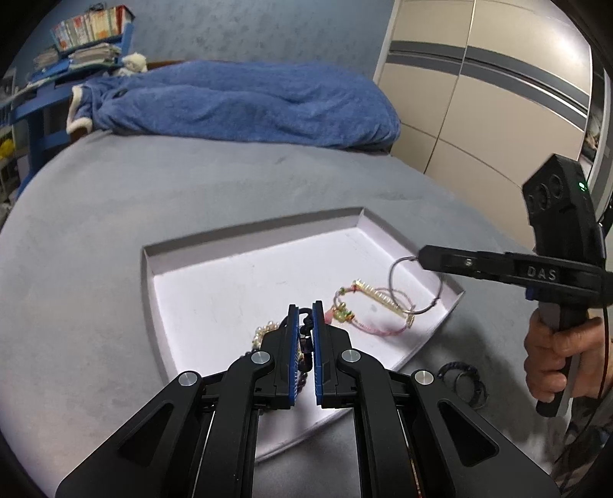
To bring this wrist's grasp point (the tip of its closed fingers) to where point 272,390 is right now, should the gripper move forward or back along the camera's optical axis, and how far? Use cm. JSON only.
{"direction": "back", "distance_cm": 6.3}

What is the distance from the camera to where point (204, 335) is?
16.8 cm

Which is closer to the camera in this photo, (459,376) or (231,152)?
(459,376)

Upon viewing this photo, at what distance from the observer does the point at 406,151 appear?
5.039 feet

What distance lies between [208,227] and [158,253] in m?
0.099

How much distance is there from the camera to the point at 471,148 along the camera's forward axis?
1.058m

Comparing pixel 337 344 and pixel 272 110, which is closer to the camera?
pixel 337 344

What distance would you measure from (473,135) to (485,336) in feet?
4.489

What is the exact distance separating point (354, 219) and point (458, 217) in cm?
42.0

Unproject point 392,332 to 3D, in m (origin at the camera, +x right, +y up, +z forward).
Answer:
(0.082, -0.076, 0.208)

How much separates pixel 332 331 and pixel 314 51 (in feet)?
6.366

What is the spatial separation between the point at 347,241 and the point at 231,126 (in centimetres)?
67.8

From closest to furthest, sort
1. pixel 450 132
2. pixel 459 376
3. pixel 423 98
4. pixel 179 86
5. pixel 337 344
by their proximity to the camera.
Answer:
pixel 337 344, pixel 459 376, pixel 179 86, pixel 450 132, pixel 423 98

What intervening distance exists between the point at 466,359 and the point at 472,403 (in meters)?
0.056

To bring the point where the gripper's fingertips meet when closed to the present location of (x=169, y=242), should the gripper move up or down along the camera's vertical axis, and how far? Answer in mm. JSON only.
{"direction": "up", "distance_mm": 44}

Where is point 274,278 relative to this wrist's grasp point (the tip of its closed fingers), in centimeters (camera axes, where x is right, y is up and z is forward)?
(-3.3, 0.9, 10.6)

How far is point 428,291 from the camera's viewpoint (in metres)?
0.271

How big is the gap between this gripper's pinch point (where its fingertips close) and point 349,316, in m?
0.091

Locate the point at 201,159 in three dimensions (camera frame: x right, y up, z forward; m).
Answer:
(-0.247, 0.220, 0.486)

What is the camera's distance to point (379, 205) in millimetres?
477

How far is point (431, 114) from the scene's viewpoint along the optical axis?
1.255m

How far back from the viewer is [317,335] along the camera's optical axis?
9.3cm

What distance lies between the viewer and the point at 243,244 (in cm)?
24.8

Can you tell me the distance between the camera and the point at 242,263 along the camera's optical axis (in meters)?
0.242

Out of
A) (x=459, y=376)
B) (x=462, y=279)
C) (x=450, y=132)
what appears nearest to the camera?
(x=459, y=376)

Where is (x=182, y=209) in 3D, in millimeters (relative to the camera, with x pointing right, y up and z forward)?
(-179, 63, 304)

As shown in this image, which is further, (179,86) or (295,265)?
(179,86)
